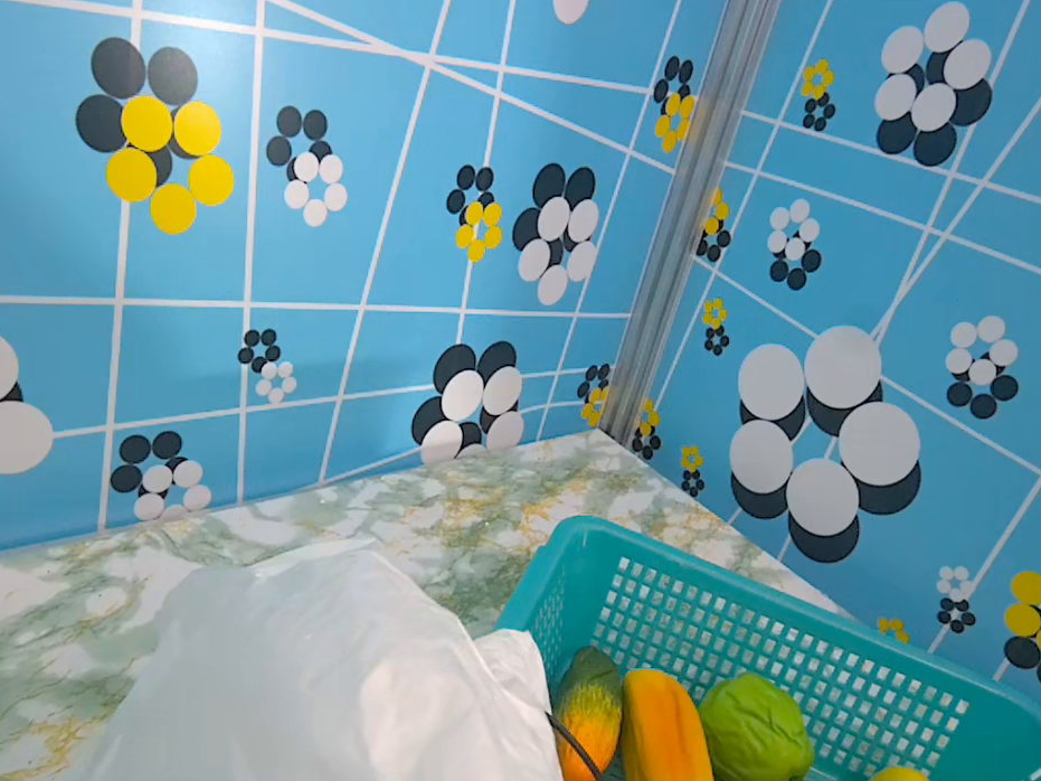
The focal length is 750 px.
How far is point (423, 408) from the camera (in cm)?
78.2
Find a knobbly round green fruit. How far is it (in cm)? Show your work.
Pixel: (760, 745)
Opposite edges: (710, 755), (803, 719)
Size in the image = sqrt((803 - 710)^2 + (755 - 719)^2) = 100 px
Actual size: about 6.4 cm
Depth = focal length * actual size / size in the image = 750 * 6.4 / 100 = 48.0 cm
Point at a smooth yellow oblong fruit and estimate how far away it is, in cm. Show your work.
Pixel: (663, 735)
Opposite edges: (625, 770), (708, 755)
Size in the image = sqrt((708 - 625)^2 + (770 - 755)^2) = 84 px
Actual size: about 5.4 cm
Depth = focal length * actual size / size in the image = 750 * 5.4 / 84 = 48.2 cm
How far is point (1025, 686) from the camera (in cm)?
67.1
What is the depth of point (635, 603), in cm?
56.3
